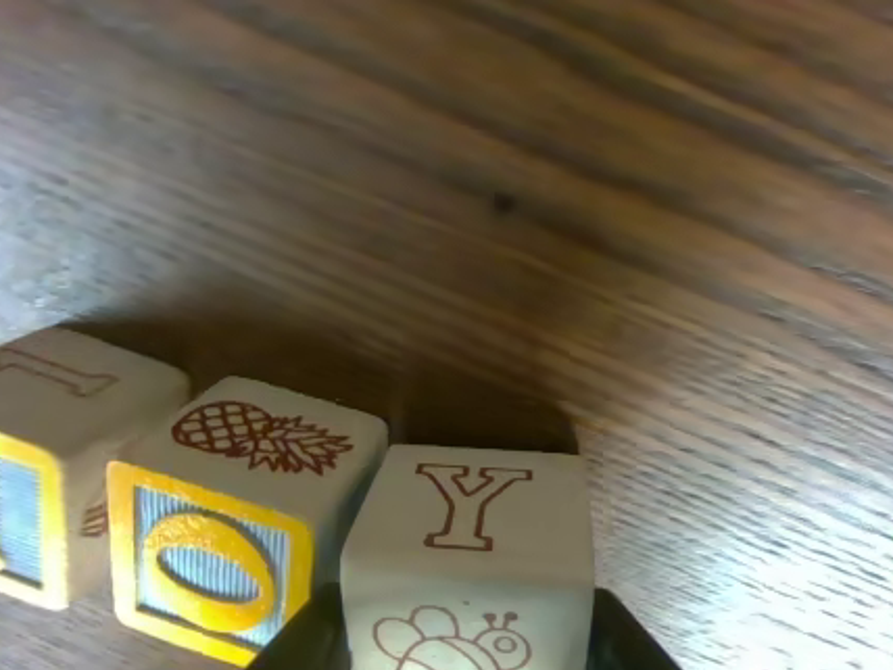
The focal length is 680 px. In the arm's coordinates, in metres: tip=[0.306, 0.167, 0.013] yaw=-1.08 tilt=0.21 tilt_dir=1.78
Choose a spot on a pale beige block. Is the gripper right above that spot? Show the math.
Pale beige block: at (470, 585)
Going straight down, the gripper lands at: (461, 621)
Gap right in the picture ≈ 0.003 m
Gap up in the picture ≈ 0.014 m
Picture right, in the arm's axes = (cos(yaw), sin(yaw)) = (cos(-1.08), sin(-1.08)) = (0.471, -0.882)
Picture up, in the arm's axes = (-sin(yaw), cos(yaw)) = (0.882, 0.471)
Move = gap right * picture right + gap up * picture up = 0.003 * (0.471, -0.882) + 0.014 * (0.882, 0.471) = (0.014, 0.004) m
New position = tip + move = (0.306, 0.167) + (0.014, 0.004) = (0.320, 0.171) m
Distance to move = sqrt(0.014^2 + 0.004^2) = 0.015 m
Lined up (within 0.02 m)? 0.015 < 0.02, so yes
